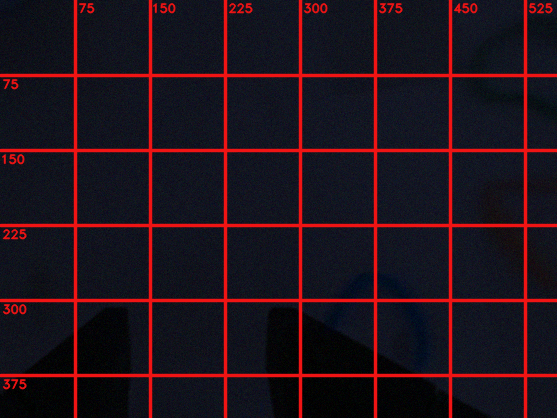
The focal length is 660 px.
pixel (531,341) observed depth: 260 mm
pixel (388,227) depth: 254 mm
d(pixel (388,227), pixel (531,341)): 65 mm
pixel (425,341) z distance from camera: 253 mm
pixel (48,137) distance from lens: 235 mm
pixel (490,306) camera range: 258 mm
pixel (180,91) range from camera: 244 mm
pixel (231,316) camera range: 242 mm
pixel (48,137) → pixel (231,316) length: 95 mm
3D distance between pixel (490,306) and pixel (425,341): 27 mm
